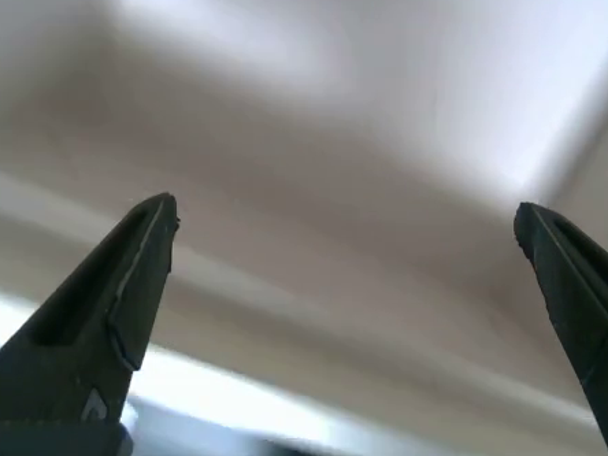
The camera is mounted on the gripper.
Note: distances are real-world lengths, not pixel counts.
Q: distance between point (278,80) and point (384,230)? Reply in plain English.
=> The Euclidean distance from point (278,80) to point (384,230) measures 130 millimetres.
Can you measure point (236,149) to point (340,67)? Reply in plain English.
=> Point (236,149) and point (340,67) sit about 87 millimetres from each other.
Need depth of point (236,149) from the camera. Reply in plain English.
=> Point (236,149) is at a depth of 306 millimetres.
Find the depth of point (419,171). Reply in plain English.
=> Point (419,171) is at a depth of 313 millimetres.
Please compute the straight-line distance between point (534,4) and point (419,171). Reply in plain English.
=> The vector from point (534,4) to point (419,171) has a length of 122 millimetres.
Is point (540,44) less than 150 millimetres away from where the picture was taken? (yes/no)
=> no
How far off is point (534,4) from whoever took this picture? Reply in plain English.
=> Seen from the camera, point (534,4) lies at a depth of 267 millimetres.
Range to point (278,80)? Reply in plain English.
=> The estimated depth of point (278,80) from the camera is 288 millimetres.
